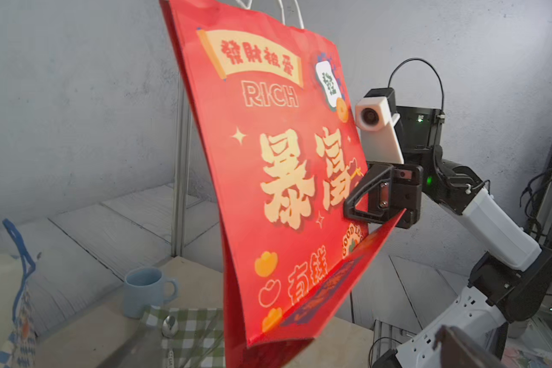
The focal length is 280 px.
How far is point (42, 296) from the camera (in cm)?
63.5
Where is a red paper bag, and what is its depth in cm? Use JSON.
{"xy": [261, 72], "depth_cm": 20.3}
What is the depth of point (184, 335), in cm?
66.9
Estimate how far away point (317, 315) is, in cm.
16.7
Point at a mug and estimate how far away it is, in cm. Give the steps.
Pixel: (145, 279)
Opposite edges: (134, 269), (154, 305)
Span in the image = sqrt((154 - 134)**2 + (305 - 269)**2) = 41 px
Physical span ~ 10.6 cm
Depth = focal length * physical span / span in the image = 280 * 10.6 / 41 = 72.4 cm
